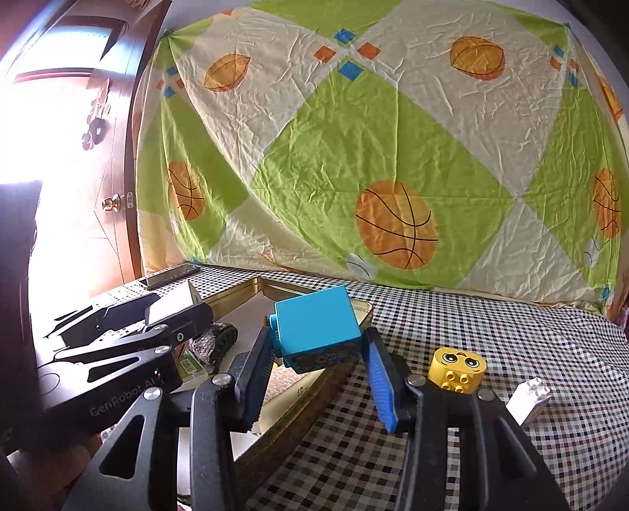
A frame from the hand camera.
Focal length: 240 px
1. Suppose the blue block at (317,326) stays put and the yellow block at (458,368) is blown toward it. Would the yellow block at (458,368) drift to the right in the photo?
No.
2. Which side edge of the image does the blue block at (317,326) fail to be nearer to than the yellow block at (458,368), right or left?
Right.
